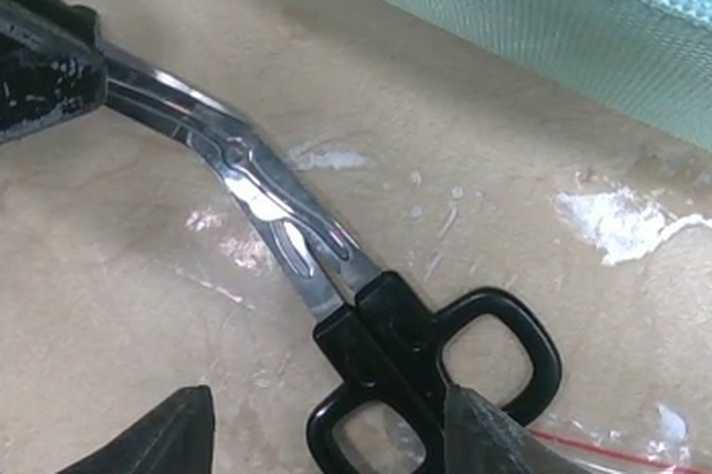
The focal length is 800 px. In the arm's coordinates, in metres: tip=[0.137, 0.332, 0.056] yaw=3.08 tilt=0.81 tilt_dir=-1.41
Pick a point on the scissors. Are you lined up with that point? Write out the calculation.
Scissors: pixel (378, 331)
Spot straight below the gripper: (365, 373)
Offset right in the picture ≈ 0.003 m
Offset up in the picture ≈ 0.010 m
Picture right, in the arm's axes = (cos(yaw), sin(yaw)) = (cos(3.08), sin(3.08)) = (-0.998, 0.062)
Picture up, in the arm's axes = (-sin(yaw), cos(yaw)) = (-0.062, -0.998)
Move = offset right × picture right + offset up × picture up = 0.003 × (-0.998, 0.062) + 0.010 × (-0.062, -0.998) = (-0.004, -0.010) m
Goal = tip + move = (0.137, 0.332) + (-0.004, -0.010) = (0.133, 0.322) m
Distance to move = √((-0.004)² + (-0.010)²) = 0.011 m
Lined up (within 0.02 m)? 0.011 < 0.02, so yes
